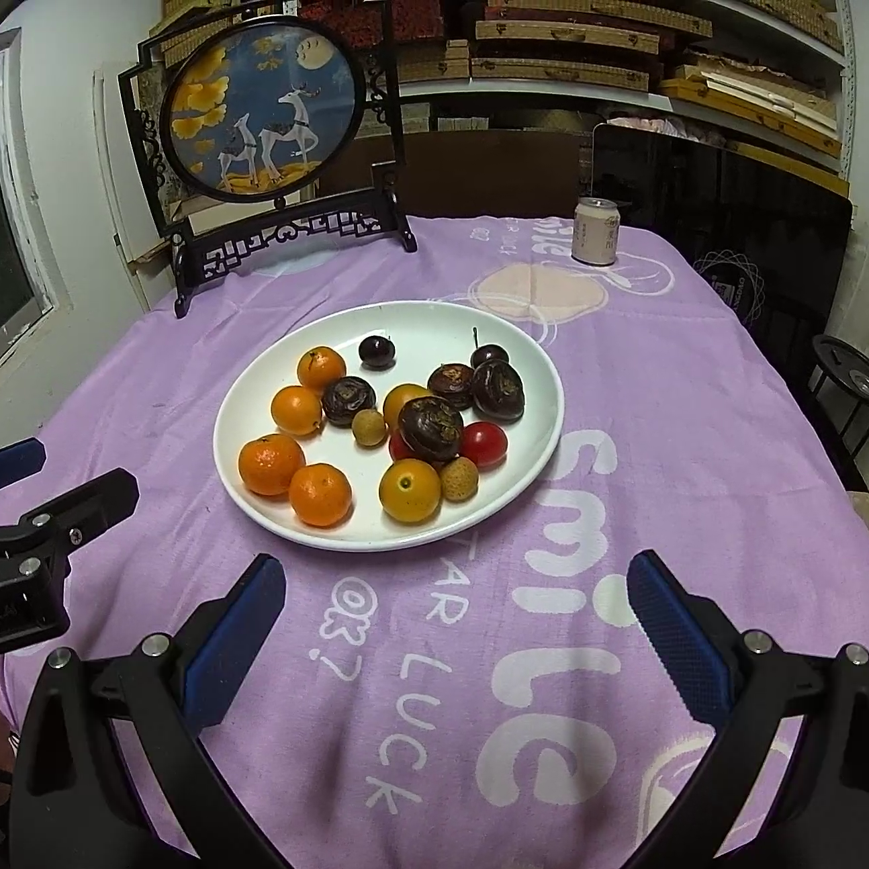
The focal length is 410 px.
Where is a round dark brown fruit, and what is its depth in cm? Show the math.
Pixel: (429, 426)
Edges: (430, 396), (430, 462)
Apparent span = 462 - 396 = 66 px
Real span ≈ 4.0 cm
Depth = focal length * real span / apparent span = 410 * 4.0 / 66 = 24.8 cm
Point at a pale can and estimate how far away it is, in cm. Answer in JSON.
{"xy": [597, 219], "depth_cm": 47.7}
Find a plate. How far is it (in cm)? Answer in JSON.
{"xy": [432, 334], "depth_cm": 37.3}
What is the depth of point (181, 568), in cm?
22.1
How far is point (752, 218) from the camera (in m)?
0.91
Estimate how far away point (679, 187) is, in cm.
92.3
